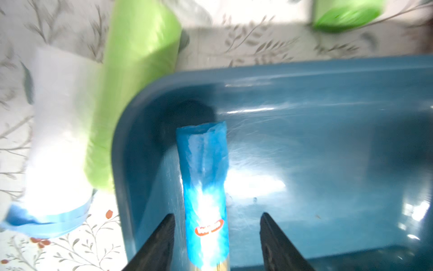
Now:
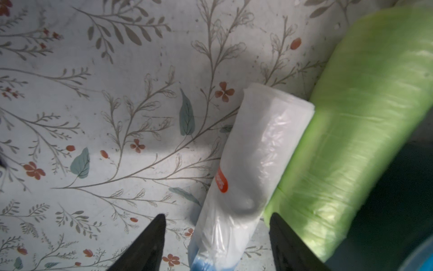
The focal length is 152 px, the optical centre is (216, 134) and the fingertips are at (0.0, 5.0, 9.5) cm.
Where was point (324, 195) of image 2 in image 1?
[101, 126]
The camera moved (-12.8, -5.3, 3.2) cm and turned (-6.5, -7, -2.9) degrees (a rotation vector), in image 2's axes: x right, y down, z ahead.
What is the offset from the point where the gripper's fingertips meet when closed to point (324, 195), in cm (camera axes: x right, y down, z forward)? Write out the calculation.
In image 1: (101, 126)
Lens distortion: small
Corrected for the turn = (101, 126) rotated by (6.5, 7, 2.9) degrees = (127, 105)
Shift in x = 127 - 324 = -197 px
Pixels from centre = 127 - 216 = -89 px
Depth = (focal length * move right - pixels from centre * move ahead) / shift = (152 * (-12.8) - (-89) * 3.2) / (-197) = (-1945.6 - (-284.8)) / (-197) = -1660.8 / (-197) = 8.4 cm
Right of the camera ~ 6.0 cm
Down from the camera ~ 3.1 cm
Offset = (right, down, depth) - fingertips = (6.0, 3.1, 8.4) - (0.0, 5.0, 9.5) = (6.0, -1.9, -1.1) cm
If I closed now, would that point be between the fingertips? no
